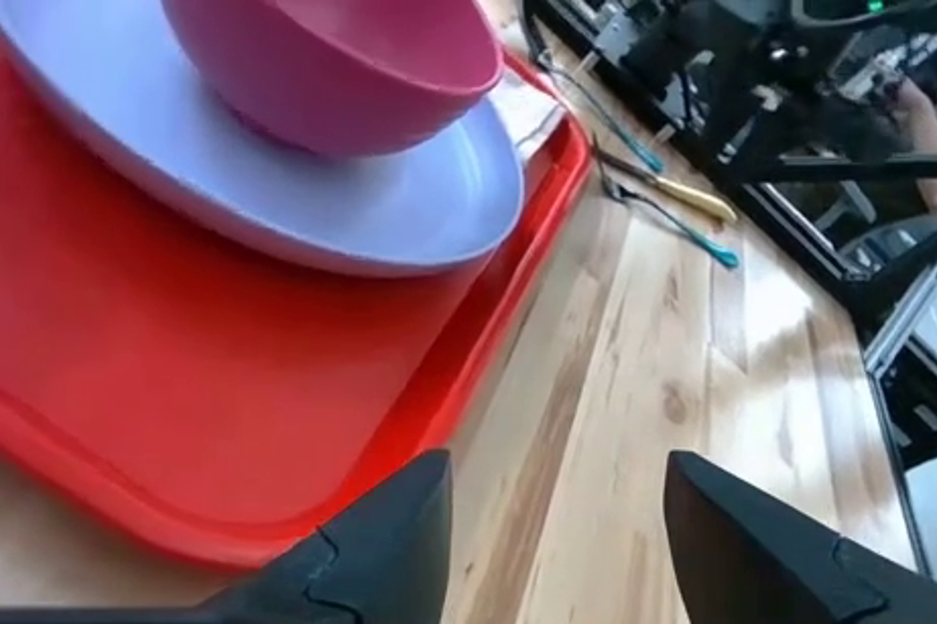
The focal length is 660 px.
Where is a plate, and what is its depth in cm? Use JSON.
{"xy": [403, 214], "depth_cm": 32.1}
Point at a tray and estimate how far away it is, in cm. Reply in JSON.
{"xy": [212, 385], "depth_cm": 21.7}
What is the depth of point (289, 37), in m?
0.22
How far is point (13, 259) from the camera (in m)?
0.20
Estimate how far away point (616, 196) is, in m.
0.53
